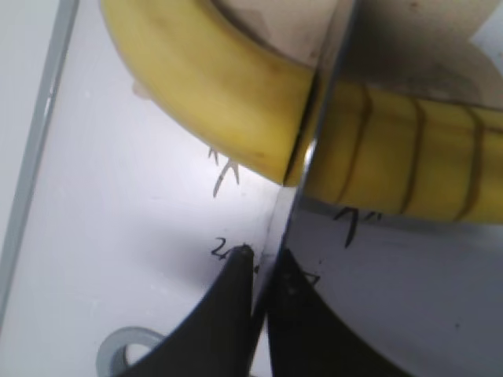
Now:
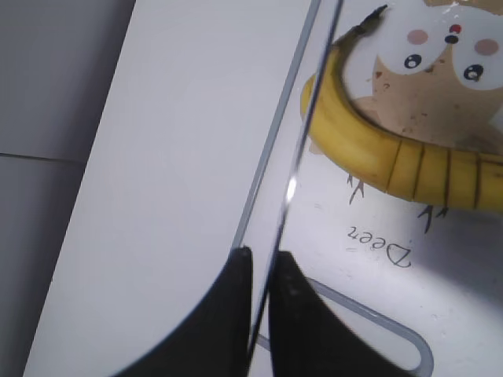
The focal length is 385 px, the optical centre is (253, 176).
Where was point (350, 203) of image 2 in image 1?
[216, 194]
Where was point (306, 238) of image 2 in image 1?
[137, 258]
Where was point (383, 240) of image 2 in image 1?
hidden
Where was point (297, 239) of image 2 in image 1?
[120, 260]
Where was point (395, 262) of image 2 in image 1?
hidden
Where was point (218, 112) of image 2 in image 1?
out of view
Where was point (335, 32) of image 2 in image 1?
out of view
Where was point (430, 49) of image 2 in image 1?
out of view
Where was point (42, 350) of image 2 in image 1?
out of view
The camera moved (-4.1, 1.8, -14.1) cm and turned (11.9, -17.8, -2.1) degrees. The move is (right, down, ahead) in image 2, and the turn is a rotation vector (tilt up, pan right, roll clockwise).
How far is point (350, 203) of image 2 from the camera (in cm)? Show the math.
Same point in image 1: (216, 194)
Lens distortion: small
Without the rotation = (216, 194) rotated by (-11.9, 17.8, 2.1) degrees = (336, 279)
Parallax in y = 279 - 203 = 76 px
Pixels from centre = 279 - 176 = 103 px
Depth = (focal length × move down - pixels from centre × move ahead) / parallax = (385 × 1.8 - 103 × (-14.1)) / 76 = (693 - (-1452.3)) / 76 = 2145.3 / 76 = 28.2 cm
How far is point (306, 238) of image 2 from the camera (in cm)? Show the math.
Same point in image 1: (137, 258)
Lens distortion: small
Without the rotation = (137, 258) rotated by (-11.9, 17.8, 2.1) degrees = (252, 339)
Parallax in y = 339 - 238 = 101 px
Pixels from centre = 339 - 176 = 163 px
Depth = (focal length × move down - pixels from centre × move ahead) / parallax = (385 × 1.8 - 163 × (-14.1)) / 101 = (693 - (-2298.3)) / 101 = 2991.3 / 101 = 29.6 cm
